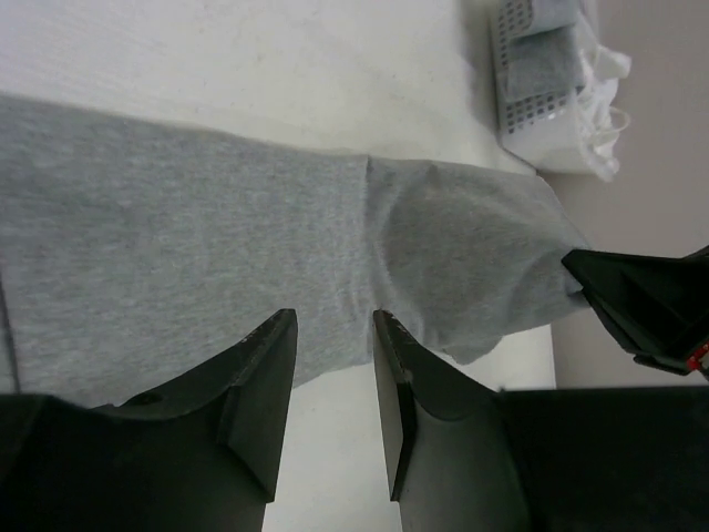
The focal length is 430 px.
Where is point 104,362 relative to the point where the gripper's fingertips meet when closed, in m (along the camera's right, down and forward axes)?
(-0.104, 0.024, 0.044)

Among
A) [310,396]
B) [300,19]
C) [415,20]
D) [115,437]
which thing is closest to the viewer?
[115,437]

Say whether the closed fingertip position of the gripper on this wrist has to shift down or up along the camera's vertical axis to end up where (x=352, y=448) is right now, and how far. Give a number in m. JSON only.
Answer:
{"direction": "down", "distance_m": 0.112}

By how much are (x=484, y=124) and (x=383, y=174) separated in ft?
0.94

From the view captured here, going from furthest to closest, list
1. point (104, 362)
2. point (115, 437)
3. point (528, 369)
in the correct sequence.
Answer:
point (528, 369) → point (104, 362) → point (115, 437)

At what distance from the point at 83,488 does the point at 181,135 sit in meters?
0.22

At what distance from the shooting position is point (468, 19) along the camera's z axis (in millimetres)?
545

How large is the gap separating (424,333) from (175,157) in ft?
0.70

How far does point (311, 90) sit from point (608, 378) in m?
0.65

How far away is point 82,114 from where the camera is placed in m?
0.19

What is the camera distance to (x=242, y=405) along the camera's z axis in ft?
0.28

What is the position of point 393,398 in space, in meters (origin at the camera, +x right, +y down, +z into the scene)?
(0.010, 0.027, 0.093)

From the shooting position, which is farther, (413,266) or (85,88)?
(413,266)

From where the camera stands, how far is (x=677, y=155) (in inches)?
24.82

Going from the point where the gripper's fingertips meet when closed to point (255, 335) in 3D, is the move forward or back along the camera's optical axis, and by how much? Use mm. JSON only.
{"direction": "back", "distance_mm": 33}

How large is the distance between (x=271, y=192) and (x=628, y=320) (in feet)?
0.78

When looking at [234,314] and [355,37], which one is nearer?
[234,314]

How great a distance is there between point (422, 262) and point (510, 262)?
2.43 inches

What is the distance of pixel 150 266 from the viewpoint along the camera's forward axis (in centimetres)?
21.3

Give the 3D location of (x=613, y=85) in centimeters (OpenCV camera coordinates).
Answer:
(41.0, -28.6, 65.6)

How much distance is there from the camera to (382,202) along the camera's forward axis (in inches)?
13.12

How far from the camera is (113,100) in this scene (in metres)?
0.20

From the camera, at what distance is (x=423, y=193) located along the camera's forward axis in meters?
0.33

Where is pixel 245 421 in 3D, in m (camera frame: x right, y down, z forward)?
(-0.020, 0.030, 0.086)

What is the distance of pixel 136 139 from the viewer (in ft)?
0.69

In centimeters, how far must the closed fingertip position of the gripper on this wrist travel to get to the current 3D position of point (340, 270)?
15.4

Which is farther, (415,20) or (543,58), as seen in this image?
(543,58)
